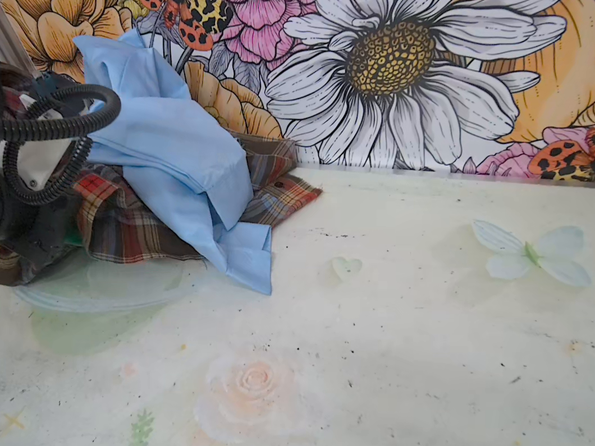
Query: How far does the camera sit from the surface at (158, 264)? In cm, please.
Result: 46.5
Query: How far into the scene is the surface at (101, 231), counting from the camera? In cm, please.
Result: 41.7
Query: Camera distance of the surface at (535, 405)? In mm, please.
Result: 308
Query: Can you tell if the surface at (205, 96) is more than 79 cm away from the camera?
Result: nope
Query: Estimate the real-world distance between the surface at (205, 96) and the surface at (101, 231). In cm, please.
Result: 28.0
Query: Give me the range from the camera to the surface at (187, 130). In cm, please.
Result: 46.3
